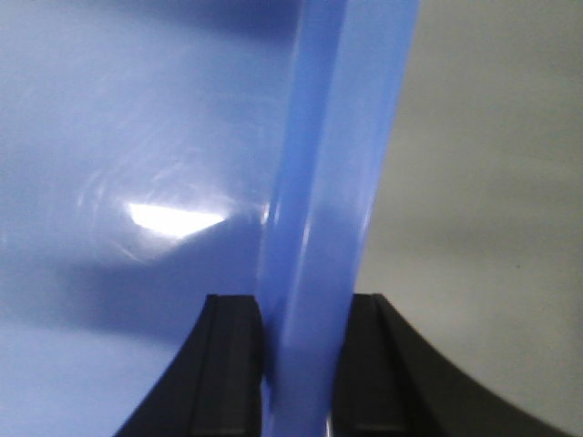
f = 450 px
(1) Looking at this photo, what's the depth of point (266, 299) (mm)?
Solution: Looks like 124 mm.
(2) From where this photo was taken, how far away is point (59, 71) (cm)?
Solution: I'd say 13.6 cm.
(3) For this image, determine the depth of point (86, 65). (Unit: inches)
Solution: It's about 5.4 in away.
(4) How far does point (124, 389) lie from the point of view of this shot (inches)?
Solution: The camera is 6.1 in from point (124, 389).
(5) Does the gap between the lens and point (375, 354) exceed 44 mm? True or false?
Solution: True
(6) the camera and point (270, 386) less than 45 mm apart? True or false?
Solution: False
